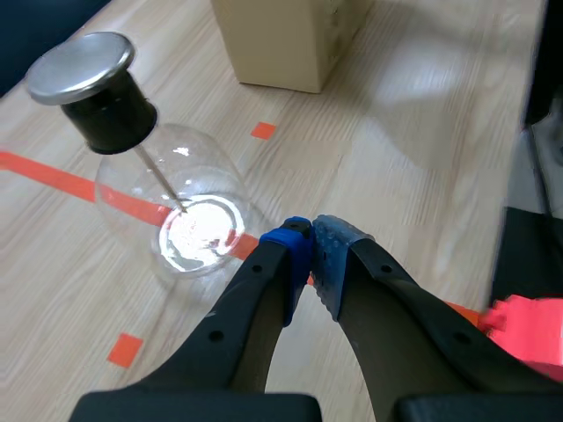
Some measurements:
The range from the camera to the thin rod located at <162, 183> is 7.5 inches.
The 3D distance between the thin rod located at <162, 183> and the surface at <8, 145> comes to 13.1 inches.
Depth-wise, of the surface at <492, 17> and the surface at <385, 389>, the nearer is the surface at <385, 389>.
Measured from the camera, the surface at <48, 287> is 11.1 inches away.
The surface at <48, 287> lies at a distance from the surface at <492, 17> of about 19.2 inches.
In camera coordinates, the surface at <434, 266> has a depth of 9.1 inches.
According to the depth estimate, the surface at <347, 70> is 13.7 inches from the camera.
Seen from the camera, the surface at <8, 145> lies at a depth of 15.6 inches.
